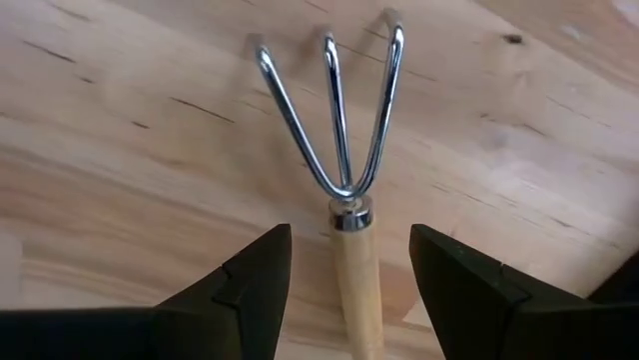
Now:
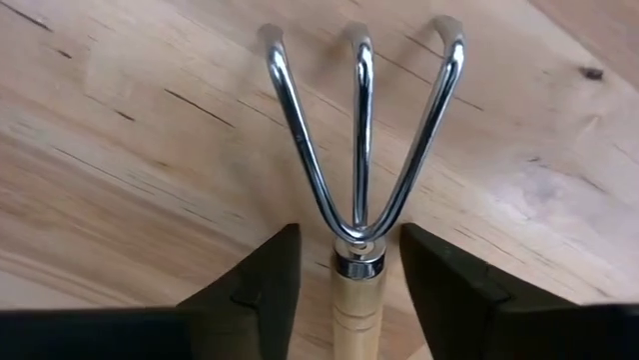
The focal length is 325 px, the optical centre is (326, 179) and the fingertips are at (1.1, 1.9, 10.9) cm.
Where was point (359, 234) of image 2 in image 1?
[348, 192]
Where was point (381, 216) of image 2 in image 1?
[363, 175]
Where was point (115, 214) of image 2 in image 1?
[140, 214]
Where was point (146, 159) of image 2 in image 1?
[161, 161]
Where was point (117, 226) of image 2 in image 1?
[142, 224]
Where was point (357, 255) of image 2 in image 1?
[350, 211]
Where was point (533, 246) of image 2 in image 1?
[498, 191]
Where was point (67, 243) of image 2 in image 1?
[98, 246]
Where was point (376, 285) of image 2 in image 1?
[368, 237]
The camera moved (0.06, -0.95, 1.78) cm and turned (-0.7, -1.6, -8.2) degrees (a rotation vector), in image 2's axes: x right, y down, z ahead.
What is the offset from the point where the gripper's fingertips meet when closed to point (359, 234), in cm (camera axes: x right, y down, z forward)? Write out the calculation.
Same point in image 1: (348, 192)
Lens distortion: small
Without the rotation = (348, 192) rotated by (0.7, 1.6, 8.2) degrees = (355, 192)
Shift in y = 192 - 234 = -42 px
Pixels from centre = 192 - 179 = 13 px
Depth = (focal length * move down - pixels from centre * move ahead) / shift = (325 * (-0.95) - 13 * 1.78) / (-42) = (-308.75 - 23.14) / (-42) = -331.89 / (-42) = 7.9 cm
Right of the camera = (x - centre x) * depth / focal length = (359 - 326) * 7.9 / 325 = 0.8 cm
Down from the camera = (y - centre y) * depth / focal length = (234 - 179) * 7.9 / 325 = 1.3 cm
Offset = (right, down, depth) - fingertips = (0.8, 1.3, 7.9) - (1.1, 1.9, 10.9) = (-0.3, -0.6, -3.0) cm
Between the fingers? maybe
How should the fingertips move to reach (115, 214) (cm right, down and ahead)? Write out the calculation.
Same point in image 1: (140, 214)
Lens distortion: small
Without the rotation = (140, 214) rotated by (0.7, 1.6, 8.2) degrees = (149, 184)
Shift in x = 149 - 115 = 34 px
Pixels from centre = 149 - 326 = -177 px
Depth = (focal length * move right - pixels from centre * move ahead) / shift = (325 * 0.06 - (-177) * 1.78) / 34 = (19.5 - (-315.06)) / 34 = 334.56 / 34 = 9.8 cm
Right of the camera = (x - centre x) * depth / focal length = (115 - 326) * 9.8 / 325 = -6.4 cm
Down from the camera = (y - centre y) * depth / focal length = (214 - 179) * 9.8 / 325 = 1.1 cm
Offset = (right, down, depth) - fingertips = (-6.4, 1.1, 9.8) - (1.1, 1.9, 10.9) = (-7.5, -0.8, -1.1) cm
Between the fingers? no
